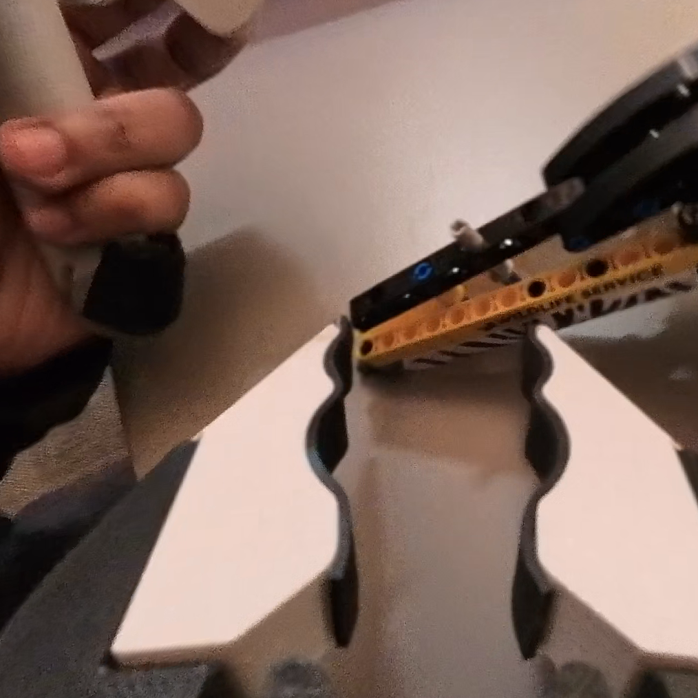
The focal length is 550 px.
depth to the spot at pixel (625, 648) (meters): 0.057
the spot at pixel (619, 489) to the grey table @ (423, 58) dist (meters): 0.236
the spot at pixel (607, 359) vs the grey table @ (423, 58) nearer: spot at pixel (607, 359)
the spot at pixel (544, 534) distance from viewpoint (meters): 0.072
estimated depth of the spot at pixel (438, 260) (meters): 0.150
